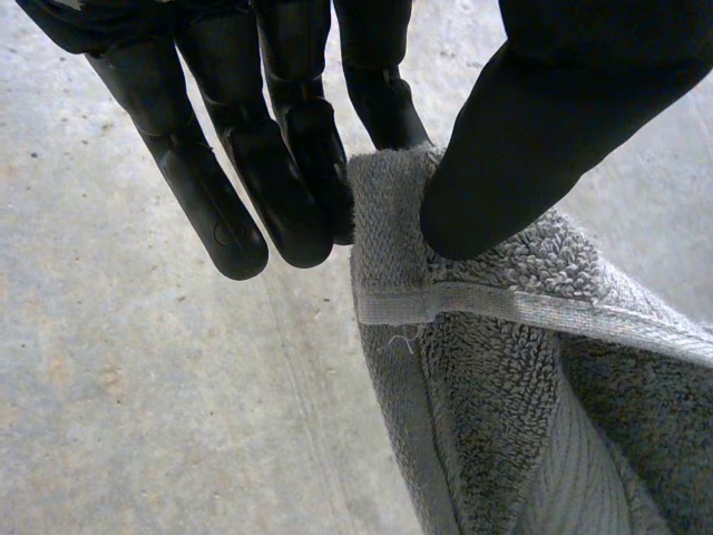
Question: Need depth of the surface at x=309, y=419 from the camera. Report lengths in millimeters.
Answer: 665mm

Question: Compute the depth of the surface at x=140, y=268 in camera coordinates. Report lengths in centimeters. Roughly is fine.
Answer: 63cm

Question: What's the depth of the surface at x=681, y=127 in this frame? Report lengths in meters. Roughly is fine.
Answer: 1.08m

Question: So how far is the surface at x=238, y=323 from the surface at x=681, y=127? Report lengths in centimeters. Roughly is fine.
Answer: 116cm

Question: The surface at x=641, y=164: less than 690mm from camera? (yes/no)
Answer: no

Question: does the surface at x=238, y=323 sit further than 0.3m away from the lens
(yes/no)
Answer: yes

